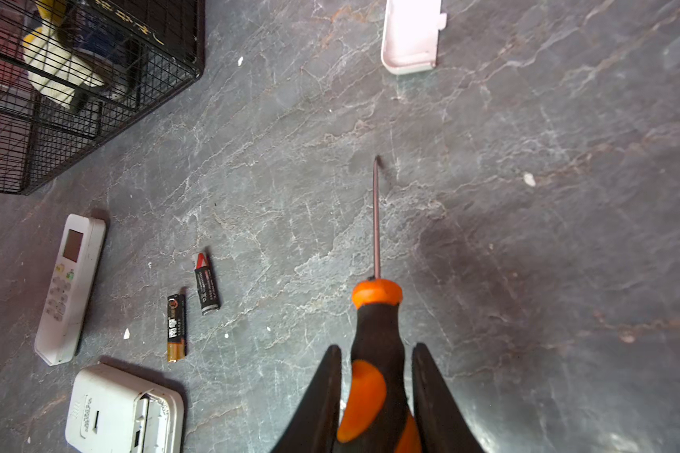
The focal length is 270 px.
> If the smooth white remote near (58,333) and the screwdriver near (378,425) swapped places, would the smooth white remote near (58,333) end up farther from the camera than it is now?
No.
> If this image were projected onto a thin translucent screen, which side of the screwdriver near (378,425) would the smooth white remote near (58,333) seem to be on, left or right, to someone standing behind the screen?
Right.
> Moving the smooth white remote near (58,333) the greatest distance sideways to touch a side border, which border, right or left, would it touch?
Right.
